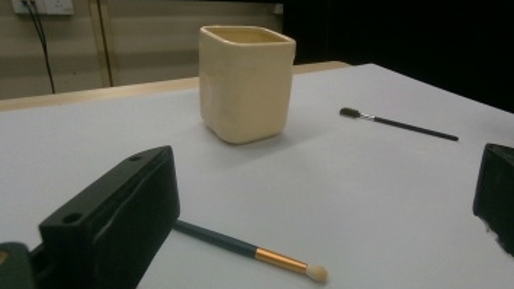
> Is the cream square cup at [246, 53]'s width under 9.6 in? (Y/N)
Y.
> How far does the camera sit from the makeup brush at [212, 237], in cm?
Roughly 22 cm from the viewpoint.
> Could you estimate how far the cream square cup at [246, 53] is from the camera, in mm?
287 mm, roughly.
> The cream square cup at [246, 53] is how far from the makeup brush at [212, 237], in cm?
Best guess: 16 cm.
